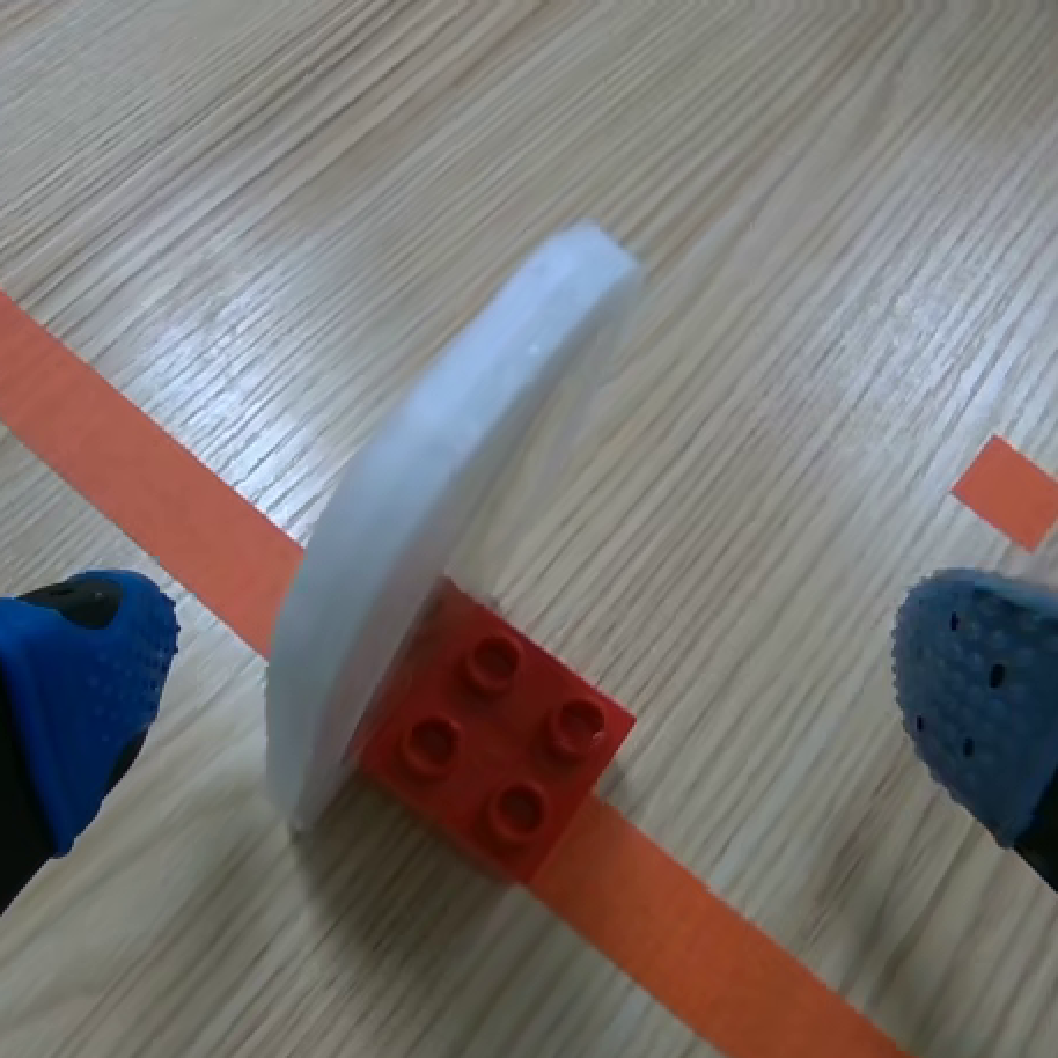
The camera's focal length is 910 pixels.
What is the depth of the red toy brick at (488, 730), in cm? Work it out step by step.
Actual span ≈ 3.2 cm
Opposite edges: (423, 820), (545, 654)
Span in the image = √((545 - 423)² + (820 - 654)²) = 206 px
Distance = focal length × actual span / span in the image = 910 × 3.2 / 206 = 14.1 cm
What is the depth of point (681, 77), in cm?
22.6
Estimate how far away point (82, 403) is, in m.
0.18
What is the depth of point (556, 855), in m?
0.15
